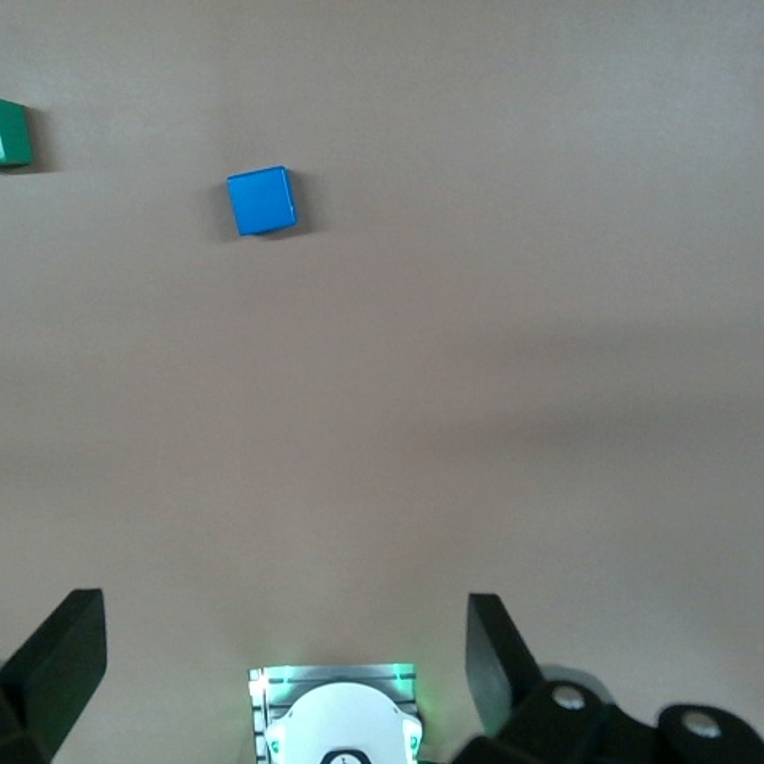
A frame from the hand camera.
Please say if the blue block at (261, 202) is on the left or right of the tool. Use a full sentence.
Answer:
To center on the blue block at (261, 202), the arm must translate left.
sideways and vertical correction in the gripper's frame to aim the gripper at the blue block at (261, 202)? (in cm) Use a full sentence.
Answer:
The in-plane displacement from the gripper axis to the blue block at (261, 202) amounts to 4.6 cm to the left and 17.1 cm up.
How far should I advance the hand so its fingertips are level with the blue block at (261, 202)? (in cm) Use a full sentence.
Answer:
The forward offset of the blue block at (261, 202) from the gripper's fingertips along the gripper's pointing direction is 38.2 cm.
